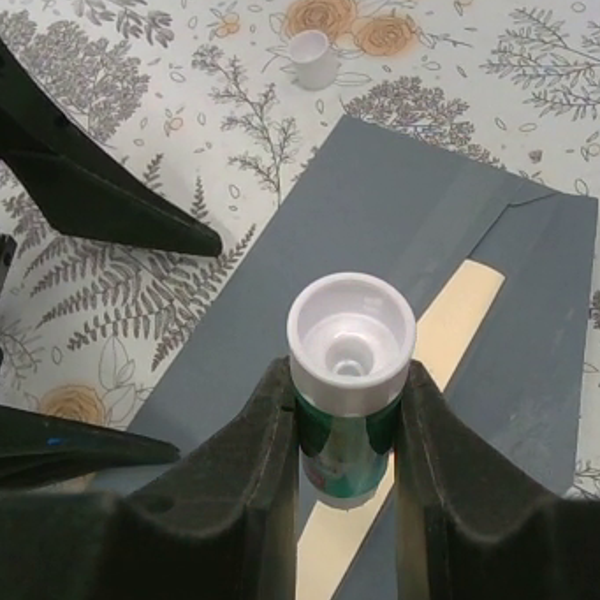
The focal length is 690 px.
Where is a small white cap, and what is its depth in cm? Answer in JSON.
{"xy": [352, 328], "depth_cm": 10.8}
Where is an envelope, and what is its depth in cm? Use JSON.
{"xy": [396, 208], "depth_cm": 30.1}
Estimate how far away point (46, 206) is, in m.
0.284
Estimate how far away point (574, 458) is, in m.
0.239
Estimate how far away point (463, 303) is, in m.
0.275
